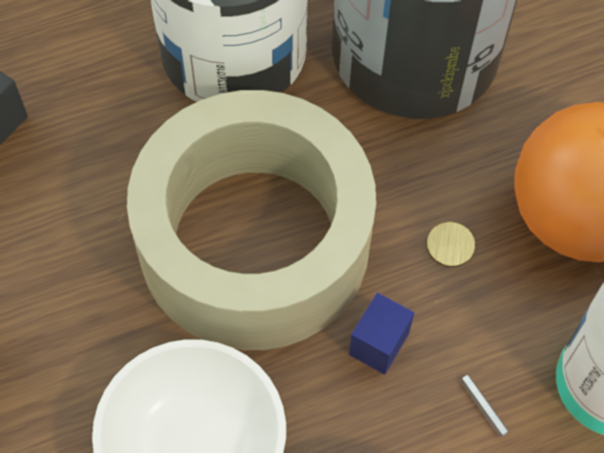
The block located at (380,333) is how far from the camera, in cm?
The block located at (380,333) sits about 51.5 centimeters away.
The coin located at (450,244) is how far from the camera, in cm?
The coin located at (450,244) sits about 56.1 centimeters away.
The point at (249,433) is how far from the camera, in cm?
The point at (249,433) sits about 51.5 centimeters away.
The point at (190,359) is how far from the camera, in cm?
The point at (190,359) sits about 51.6 centimeters away.
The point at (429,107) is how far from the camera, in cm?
The point at (429,107) sits about 57.7 centimeters away.
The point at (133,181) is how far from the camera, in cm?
The point at (133,181) sits about 52.2 centimeters away.
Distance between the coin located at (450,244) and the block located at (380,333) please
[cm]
It's about 7.0 centimeters.
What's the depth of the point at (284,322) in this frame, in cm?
Roughly 51.3 centimeters.
